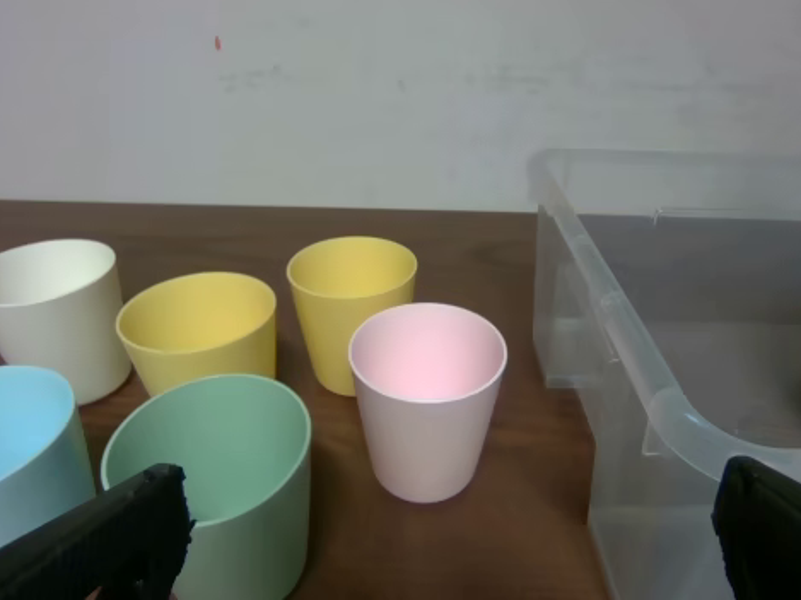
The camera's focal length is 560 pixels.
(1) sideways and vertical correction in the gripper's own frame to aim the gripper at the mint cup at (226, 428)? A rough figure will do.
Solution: 10 cm to the left, 9 cm down.
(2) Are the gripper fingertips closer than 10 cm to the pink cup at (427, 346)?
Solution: No
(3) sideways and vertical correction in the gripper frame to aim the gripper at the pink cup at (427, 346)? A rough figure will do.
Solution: 1 cm to the left, 9 cm down.
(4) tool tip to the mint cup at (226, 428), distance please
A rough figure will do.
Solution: Approximately 19 cm.
